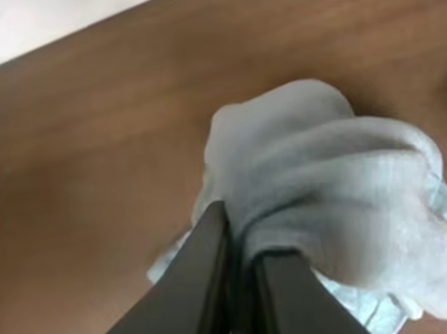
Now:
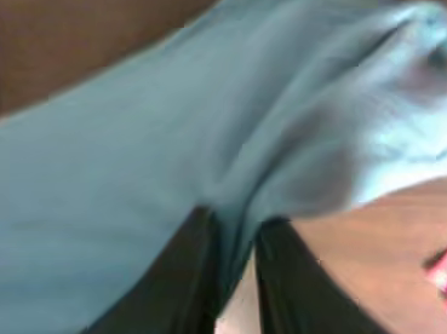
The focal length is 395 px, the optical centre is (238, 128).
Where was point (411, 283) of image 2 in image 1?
out of view
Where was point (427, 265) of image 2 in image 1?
out of view
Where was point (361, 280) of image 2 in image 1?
out of view
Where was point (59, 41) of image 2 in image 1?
[73, 205]
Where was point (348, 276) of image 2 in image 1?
out of view
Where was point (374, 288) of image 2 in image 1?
out of view
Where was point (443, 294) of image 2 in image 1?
out of view
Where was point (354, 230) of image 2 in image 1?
out of view
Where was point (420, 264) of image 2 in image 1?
out of view
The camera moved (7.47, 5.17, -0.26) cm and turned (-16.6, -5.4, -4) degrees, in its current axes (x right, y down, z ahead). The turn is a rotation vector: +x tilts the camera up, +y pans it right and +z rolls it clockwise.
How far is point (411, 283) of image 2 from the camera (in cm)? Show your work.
In image 1: out of view, so can't triangulate
Depth by eye ≈ 35.7 cm
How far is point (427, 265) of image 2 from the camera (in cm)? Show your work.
In image 1: out of view, so can't triangulate
Depth by eye ≈ 34.8 cm
